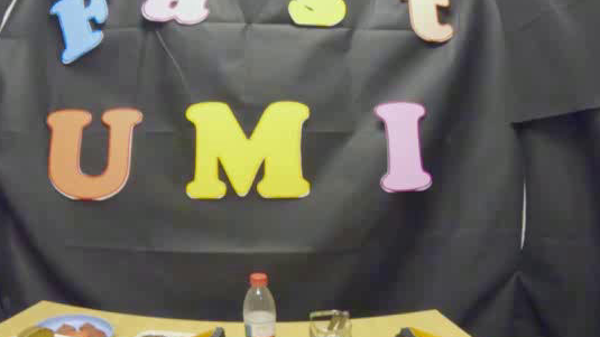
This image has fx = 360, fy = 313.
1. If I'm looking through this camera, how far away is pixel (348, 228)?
1.045 m.
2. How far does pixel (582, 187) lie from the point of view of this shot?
0.786 m.
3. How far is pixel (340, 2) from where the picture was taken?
1.088 m.
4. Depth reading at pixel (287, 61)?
1.064 m.
